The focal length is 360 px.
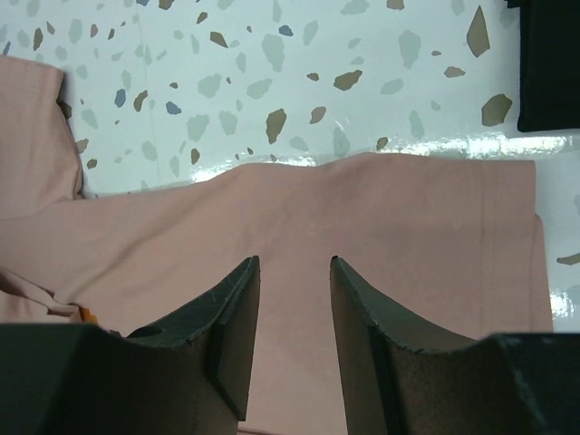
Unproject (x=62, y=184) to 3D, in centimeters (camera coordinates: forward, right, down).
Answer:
(34.3, -22.9, -3.8)

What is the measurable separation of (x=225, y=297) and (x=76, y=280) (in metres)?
0.326

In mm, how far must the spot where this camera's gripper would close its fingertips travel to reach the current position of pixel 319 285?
116

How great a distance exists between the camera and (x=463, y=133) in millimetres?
213

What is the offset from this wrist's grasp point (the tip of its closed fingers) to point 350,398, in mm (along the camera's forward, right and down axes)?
(-53, 16, 30)

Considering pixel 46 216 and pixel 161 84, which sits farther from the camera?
pixel 46 216

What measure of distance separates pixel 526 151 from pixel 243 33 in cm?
20.2

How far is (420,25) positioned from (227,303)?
0.206 meters

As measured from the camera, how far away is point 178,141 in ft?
0.945

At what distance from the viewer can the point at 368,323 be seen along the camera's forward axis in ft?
0.265

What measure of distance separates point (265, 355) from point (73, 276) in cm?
21.8

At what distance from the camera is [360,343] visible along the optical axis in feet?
0.267

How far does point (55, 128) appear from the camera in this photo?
1.099ft

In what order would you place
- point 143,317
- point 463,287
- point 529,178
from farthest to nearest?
point 143,317 > point 463,287 > point 529,178

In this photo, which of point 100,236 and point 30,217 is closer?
point 100,236

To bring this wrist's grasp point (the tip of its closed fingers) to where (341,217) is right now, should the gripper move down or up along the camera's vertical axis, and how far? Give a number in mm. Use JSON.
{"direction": "up", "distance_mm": 22}

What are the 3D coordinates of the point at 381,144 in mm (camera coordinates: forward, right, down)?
(232, 54, -51)

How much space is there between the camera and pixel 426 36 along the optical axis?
0.699 ft

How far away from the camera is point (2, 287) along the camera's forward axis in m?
0.393

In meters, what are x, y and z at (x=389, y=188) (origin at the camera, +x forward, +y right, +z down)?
(0.233, 0.060, -0.023)

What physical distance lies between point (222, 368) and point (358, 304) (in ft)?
0.124

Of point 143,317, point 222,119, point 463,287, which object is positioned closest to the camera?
point 463,287

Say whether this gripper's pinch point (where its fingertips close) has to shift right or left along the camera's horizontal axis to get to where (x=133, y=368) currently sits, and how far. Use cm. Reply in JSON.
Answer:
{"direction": "left", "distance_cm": 1.9}

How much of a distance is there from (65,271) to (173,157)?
18.1 centimetres

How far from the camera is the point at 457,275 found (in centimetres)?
22.6

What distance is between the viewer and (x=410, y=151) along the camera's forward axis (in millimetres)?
226

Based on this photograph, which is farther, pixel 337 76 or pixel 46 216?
pixel 46 216
